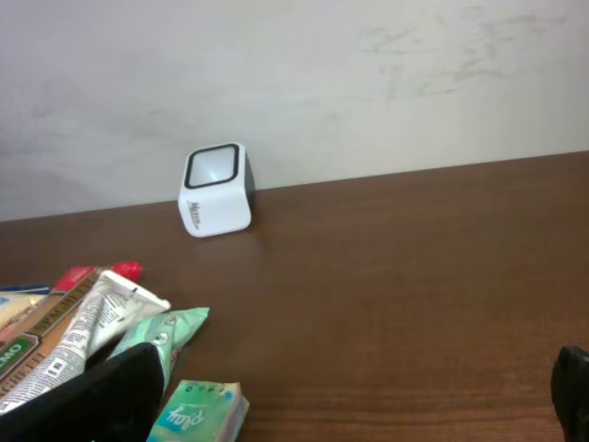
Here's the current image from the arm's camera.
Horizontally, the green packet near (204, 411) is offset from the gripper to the left.
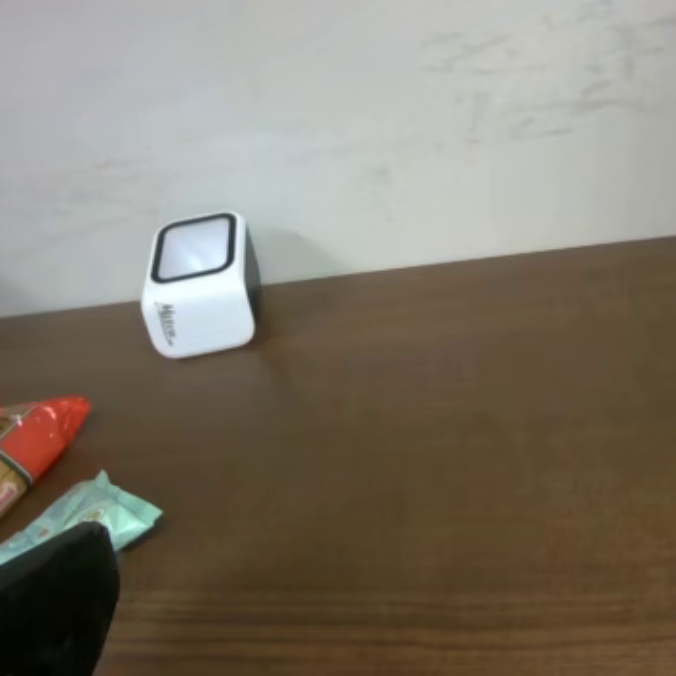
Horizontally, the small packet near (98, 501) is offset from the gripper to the left.
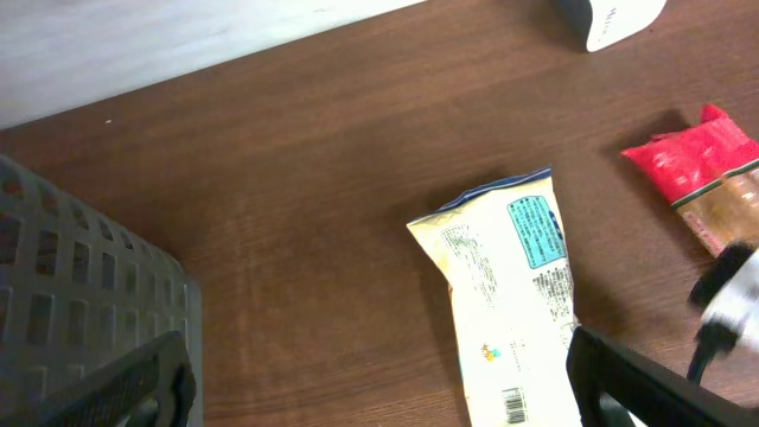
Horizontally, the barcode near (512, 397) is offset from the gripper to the right.
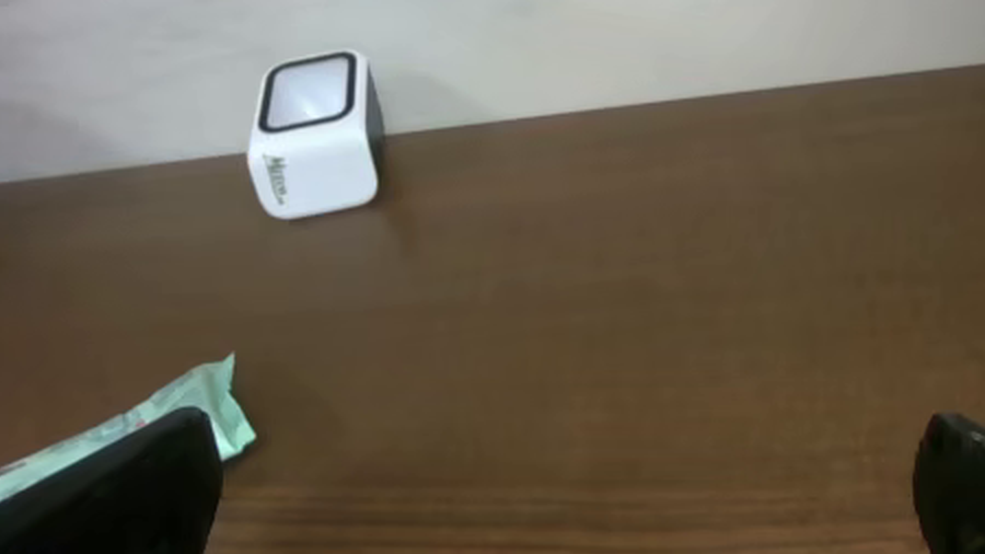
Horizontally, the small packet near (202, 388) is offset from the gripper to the left.
